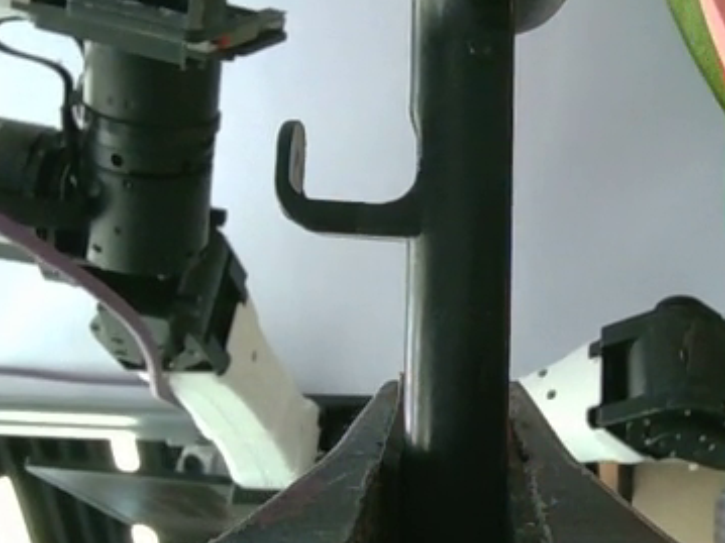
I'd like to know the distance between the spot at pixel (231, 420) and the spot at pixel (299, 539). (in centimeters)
48.2 cm
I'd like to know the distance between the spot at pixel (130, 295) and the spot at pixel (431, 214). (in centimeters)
35.8 cm
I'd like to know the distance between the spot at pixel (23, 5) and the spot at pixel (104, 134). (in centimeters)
6.1 cm
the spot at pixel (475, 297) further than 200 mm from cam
no
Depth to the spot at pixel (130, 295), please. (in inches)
17.3 in
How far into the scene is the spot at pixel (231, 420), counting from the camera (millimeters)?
554 mm
